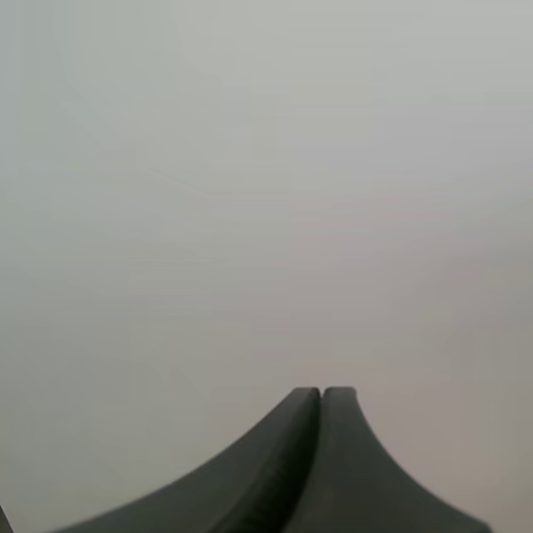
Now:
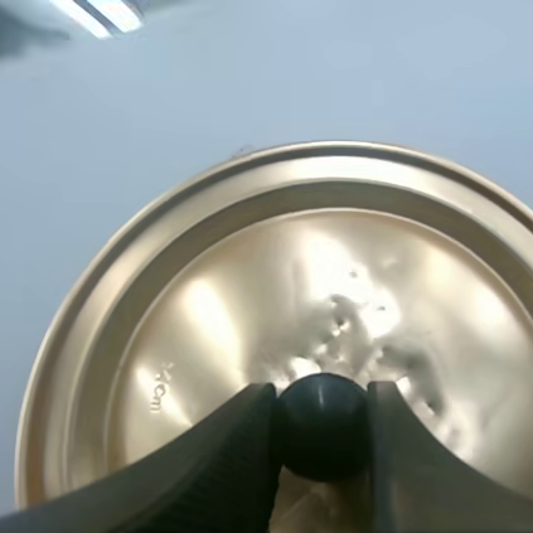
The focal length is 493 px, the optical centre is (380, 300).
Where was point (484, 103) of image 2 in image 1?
out of view
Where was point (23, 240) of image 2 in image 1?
out of view
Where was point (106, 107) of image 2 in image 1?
out of view
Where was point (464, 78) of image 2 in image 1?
out of view
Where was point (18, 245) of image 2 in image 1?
out of view
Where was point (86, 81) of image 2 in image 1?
out of view
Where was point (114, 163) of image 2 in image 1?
out of view
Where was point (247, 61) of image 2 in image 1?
out of view
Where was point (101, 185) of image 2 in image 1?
out of view
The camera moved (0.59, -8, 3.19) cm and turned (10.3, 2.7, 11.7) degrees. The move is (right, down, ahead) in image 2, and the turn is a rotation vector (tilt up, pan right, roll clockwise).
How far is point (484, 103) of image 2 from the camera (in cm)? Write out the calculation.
Match in image 1: out of view, so can't triangulate
Estimated depth ≈ 36.2 cm
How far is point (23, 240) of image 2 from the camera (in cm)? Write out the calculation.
Match in image 1: out of view, so can't triangulate
Estimated depth ≈ 35.6 cm
